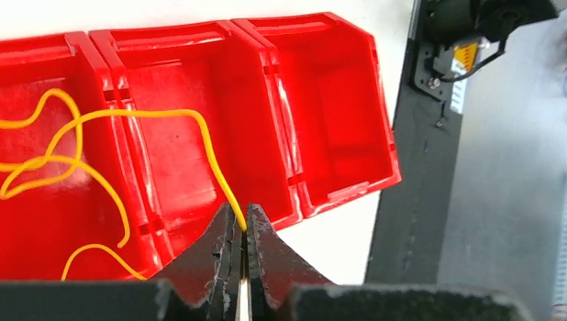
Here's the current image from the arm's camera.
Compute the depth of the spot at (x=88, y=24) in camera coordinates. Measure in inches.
Approximately 12.2in

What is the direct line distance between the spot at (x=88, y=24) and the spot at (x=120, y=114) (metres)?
Approximately 0.115m

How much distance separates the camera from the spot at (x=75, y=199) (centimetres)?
Approximately 29.6cm

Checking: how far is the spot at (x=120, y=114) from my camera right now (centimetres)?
Approximately 24.7cm

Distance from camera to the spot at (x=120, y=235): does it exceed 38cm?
No

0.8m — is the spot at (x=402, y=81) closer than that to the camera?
Yes

